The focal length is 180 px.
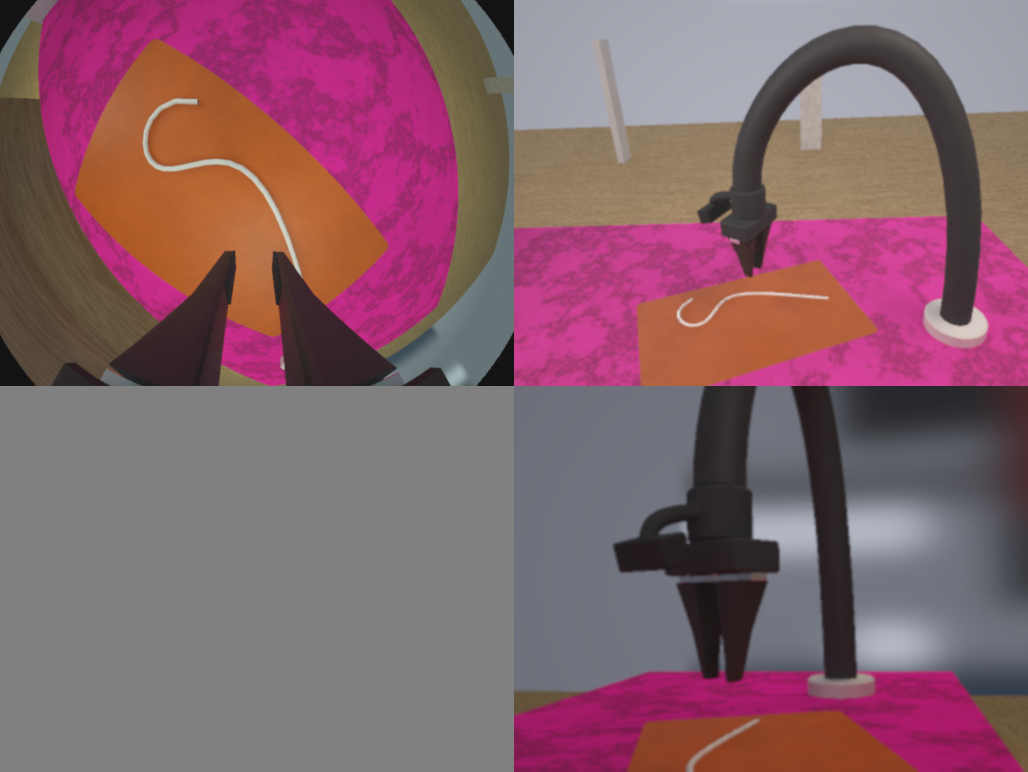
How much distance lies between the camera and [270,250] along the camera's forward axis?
0.175 meters

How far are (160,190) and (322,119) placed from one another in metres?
0.161

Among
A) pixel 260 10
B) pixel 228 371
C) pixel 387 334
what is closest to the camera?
pixel 260 10

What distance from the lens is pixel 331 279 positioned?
18.8 centimetres

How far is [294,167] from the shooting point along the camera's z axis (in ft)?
0.503

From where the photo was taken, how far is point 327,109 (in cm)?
14.0

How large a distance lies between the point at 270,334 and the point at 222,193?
0.752ft

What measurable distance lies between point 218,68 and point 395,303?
16.76 inches

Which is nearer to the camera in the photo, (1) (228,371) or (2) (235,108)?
(2) (235,108)

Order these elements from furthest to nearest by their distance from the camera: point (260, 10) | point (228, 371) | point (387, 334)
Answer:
point (228, 371) > point (387, 334) > point (260, 10)

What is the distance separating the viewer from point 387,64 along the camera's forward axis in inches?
4.88

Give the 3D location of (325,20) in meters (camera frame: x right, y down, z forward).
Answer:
(0.069, -0.172, 0.114)

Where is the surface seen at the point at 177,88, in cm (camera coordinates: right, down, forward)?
(-7.0, -9.3, 13.3)

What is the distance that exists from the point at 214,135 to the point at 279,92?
66mm

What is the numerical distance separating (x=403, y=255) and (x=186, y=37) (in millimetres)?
367

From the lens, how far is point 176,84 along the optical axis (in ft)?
0.431

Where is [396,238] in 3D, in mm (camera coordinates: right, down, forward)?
(176, 58, 178)

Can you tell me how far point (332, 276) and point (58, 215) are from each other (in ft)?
2.170

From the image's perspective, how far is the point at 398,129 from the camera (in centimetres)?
14.3

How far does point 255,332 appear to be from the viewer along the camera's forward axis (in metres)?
0.215

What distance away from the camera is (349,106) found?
0.456ft
